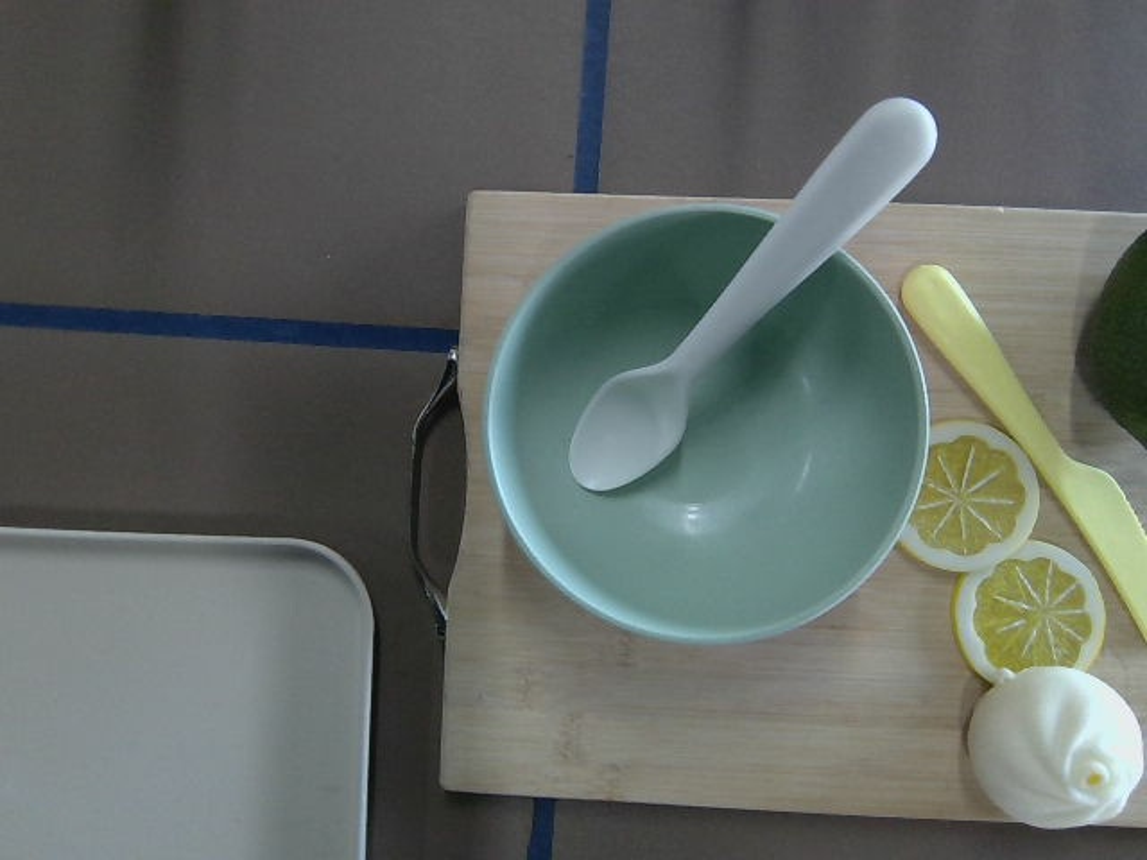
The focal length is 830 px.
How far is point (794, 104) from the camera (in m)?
0.34
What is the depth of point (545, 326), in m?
0.27
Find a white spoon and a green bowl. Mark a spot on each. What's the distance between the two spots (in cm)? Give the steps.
White spoon: at (631, 425), depth ≈ 29.4 cm
Green bowl: at (778, 506), depth ≈ 29.4 cm
Difference across the image ≈ 5.9 cm
Depth difference = 29.4 − 29.4 = 0.0 cm
Straight-line distance = √(difference across the image² + depth difference²) = √(5.9² + 0.0²) = 5.9 cm
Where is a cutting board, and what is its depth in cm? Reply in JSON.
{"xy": [837, 715], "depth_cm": 32.4}
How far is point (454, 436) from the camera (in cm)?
34.5
